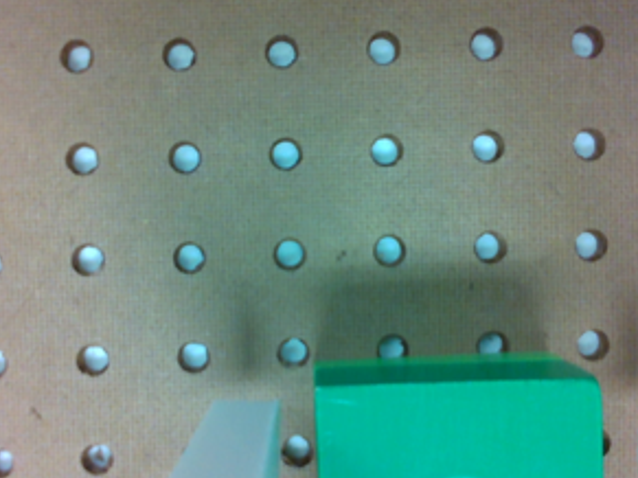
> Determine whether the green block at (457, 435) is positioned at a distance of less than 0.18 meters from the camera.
yes
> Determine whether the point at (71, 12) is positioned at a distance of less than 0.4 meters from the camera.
yes
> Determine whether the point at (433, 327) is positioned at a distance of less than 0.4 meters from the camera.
yes
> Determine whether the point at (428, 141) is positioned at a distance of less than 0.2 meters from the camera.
yes
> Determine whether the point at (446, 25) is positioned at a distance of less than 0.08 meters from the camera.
no
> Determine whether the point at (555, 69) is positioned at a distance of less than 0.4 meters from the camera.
yes
